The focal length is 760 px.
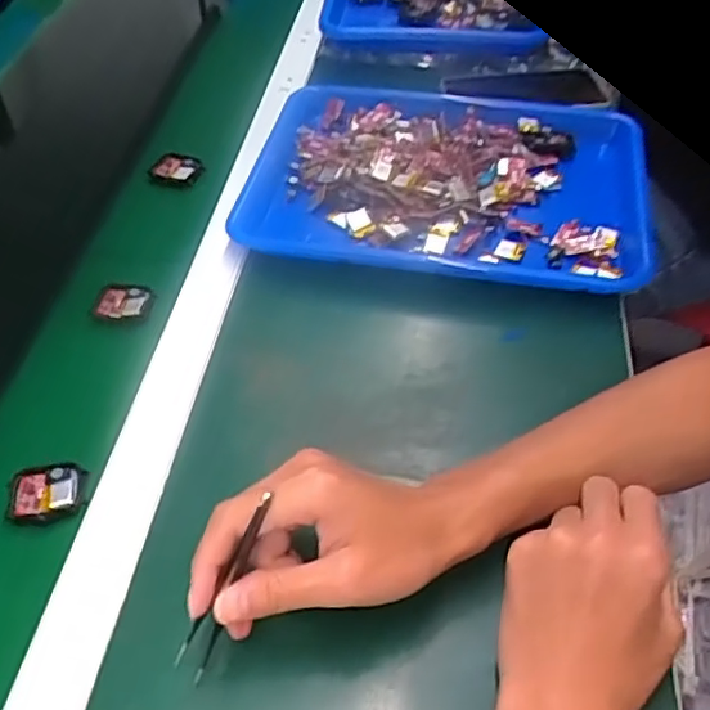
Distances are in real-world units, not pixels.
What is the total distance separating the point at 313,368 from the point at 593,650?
261 millimetres

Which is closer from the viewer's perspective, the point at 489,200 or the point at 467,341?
the point at 467,341

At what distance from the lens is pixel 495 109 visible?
725mm

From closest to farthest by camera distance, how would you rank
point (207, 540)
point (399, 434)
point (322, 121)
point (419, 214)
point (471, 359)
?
point (207, 540), point (399, 434), point (471, 359), point (419, 214), point (322, 121)

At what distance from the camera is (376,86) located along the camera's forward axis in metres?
0.749

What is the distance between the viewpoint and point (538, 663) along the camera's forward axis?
351 mm

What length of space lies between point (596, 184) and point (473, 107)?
0.143 metres

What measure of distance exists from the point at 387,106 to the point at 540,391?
1.046 ft

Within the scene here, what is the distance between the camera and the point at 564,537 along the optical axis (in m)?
0.376

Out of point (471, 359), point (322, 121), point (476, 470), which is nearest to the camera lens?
point (476, 470)

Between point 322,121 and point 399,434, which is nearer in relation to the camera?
point 399,434

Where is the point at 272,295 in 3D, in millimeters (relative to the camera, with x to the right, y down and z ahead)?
(-63, -45, 573)

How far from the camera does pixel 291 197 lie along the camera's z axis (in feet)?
2.152

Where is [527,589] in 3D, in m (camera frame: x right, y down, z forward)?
(0.083, 0.113, 0.365)

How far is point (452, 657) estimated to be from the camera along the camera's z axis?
398mm

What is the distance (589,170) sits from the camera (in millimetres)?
673

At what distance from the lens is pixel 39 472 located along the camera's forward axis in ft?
1.571

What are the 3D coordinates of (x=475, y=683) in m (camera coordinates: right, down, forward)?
(0.062, 0.169, 0.389)

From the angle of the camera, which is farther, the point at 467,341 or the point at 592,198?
the point at 592,198

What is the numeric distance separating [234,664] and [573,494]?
20.7cm

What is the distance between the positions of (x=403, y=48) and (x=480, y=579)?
0.602 meters

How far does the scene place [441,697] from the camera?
385 millimetres

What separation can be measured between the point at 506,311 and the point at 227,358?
0.211m
